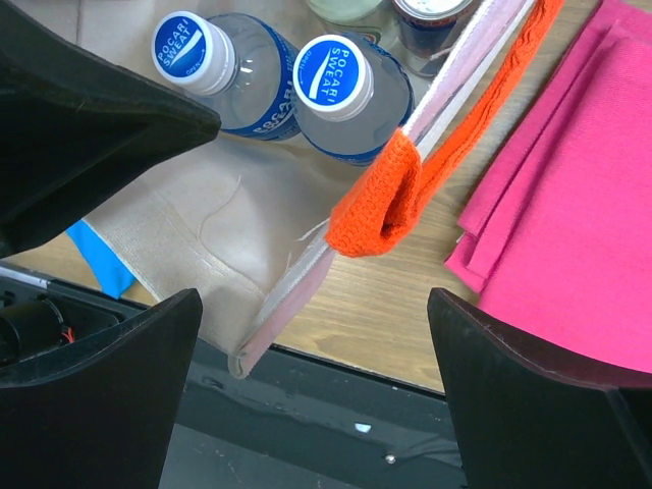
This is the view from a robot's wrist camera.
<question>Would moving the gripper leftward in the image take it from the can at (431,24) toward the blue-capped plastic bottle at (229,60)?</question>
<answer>yes</answer>
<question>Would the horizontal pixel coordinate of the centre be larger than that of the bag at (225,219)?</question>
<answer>yes</answer>
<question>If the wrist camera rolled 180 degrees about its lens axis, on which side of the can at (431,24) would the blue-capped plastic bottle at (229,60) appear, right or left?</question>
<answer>right</answer>
